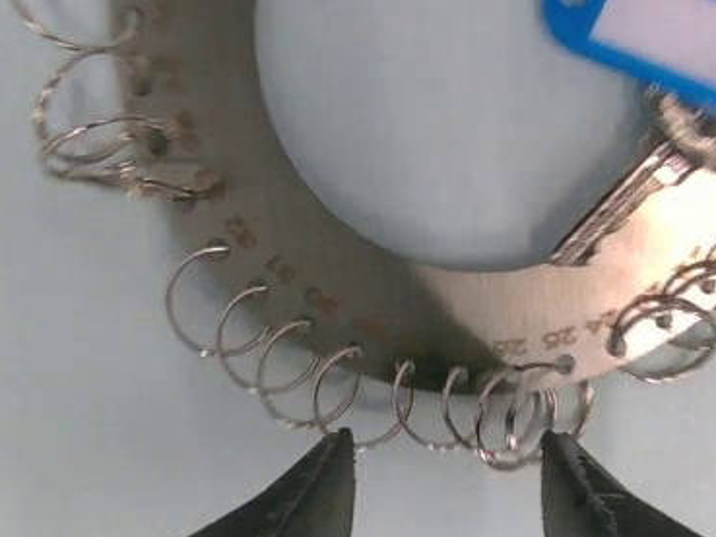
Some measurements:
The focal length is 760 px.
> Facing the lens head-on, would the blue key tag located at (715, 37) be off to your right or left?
left
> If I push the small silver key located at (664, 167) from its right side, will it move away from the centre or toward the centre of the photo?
toward the centre
